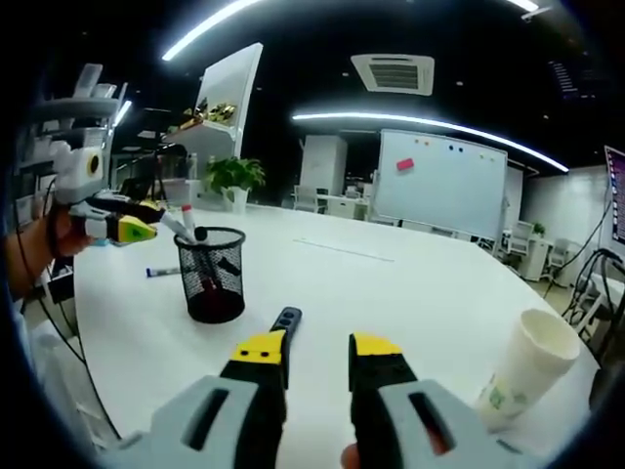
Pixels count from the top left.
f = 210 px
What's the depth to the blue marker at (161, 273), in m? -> around 0.273 meters
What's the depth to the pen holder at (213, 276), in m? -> around 0.191 meters
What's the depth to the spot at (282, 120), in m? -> around 4.467 meters
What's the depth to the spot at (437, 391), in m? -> around 0.045 meters
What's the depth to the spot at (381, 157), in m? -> around 1.238 meters
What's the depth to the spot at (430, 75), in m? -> around 1.623 meters
